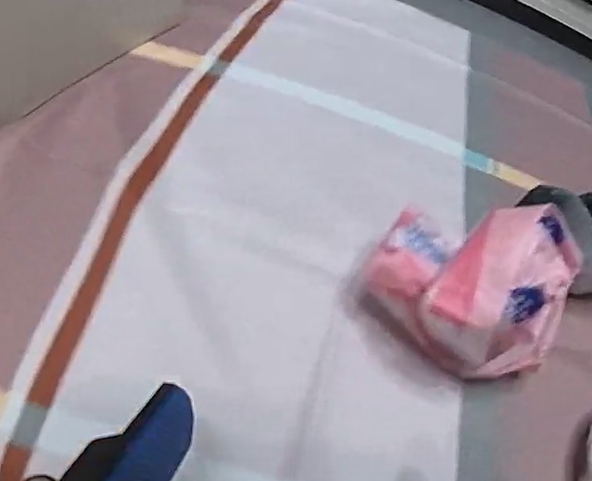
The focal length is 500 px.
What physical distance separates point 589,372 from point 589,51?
6.200 feet

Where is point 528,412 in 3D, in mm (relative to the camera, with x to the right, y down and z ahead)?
(95, 73, 181)

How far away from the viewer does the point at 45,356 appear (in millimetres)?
154

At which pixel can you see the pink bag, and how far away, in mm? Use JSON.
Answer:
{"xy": [478, 294], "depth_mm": 153}

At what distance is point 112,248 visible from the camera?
18.6cm

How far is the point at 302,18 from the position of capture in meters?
0.324

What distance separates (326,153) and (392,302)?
10.2 centimetres

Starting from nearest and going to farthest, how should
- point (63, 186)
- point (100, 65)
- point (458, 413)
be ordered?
point (458, 413)
point (63, 186)
point (100, 65)

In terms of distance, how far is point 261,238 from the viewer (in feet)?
0.674

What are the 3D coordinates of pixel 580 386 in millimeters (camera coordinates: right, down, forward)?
(129, 69, 194)

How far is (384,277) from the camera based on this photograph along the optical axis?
0.559 ft

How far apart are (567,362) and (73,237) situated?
22.3cm

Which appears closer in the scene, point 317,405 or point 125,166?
point 317,405

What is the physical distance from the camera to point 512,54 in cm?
38.5

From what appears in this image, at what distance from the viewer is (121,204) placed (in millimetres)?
199

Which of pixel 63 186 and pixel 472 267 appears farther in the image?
pixel 63 186

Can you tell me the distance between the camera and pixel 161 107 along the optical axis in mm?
240

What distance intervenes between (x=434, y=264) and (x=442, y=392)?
54 mm
